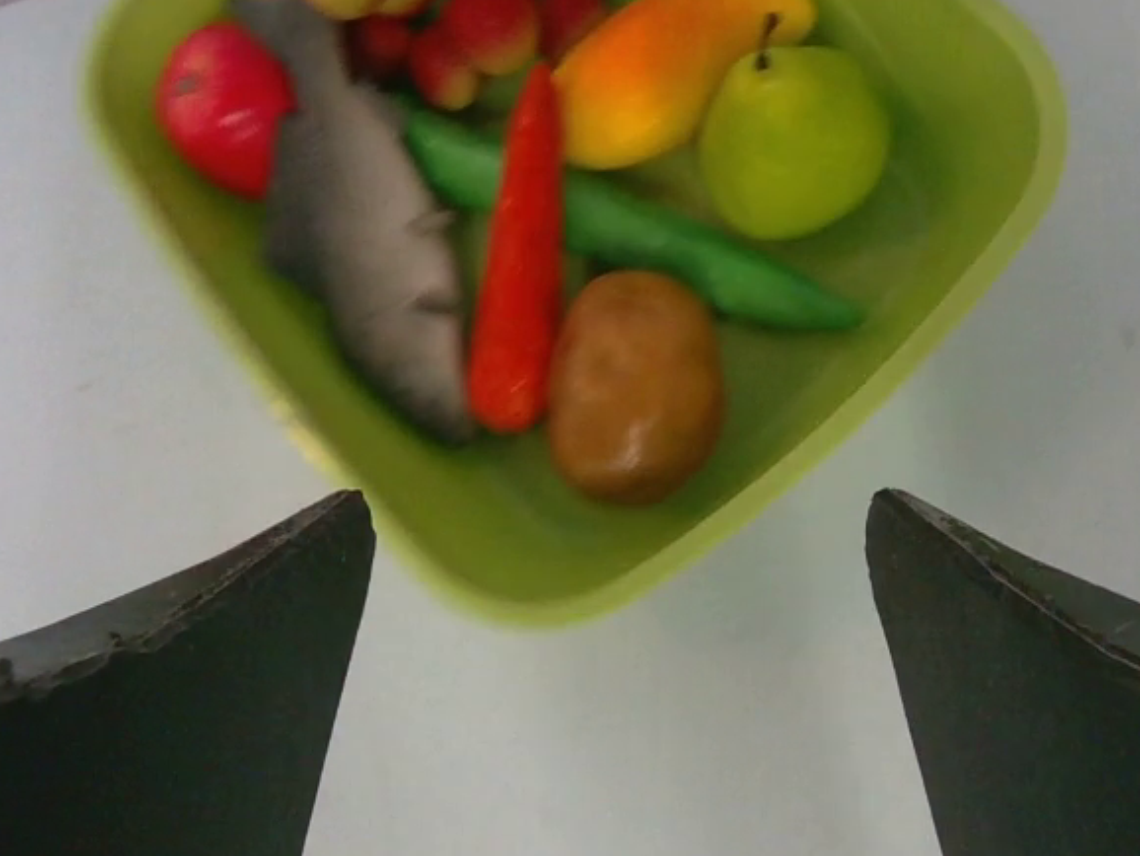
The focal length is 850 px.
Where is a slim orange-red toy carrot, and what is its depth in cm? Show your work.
Position in the image: (521, 253)
Opposite edges: (506, 430), (546, 63)
Size in the image = √((546 − 506)² + (430 − 63)²) = 369 px
Physical size ≈ 14.7 cm
Depth = focal length × physical size / size in the image = 850 × 14.7 / 369 = 33.9 cm
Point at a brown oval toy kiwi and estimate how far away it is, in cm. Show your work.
Position in the image: (634, 387)
Opposite edges: (630, 503), (644, 273)
Size in the image = √((644 − 630)² + (503 − 273)²) = 230 px
Physical size ≈ 8.6 cm
Depth = focal length × physical size / size in the image = 850 × 8.6 / 230 = 31.8 cm
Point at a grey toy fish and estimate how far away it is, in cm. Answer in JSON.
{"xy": [359, 233], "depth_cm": 35.2}
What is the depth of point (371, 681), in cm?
36.0
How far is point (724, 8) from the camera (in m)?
0.338
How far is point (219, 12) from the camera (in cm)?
38.9
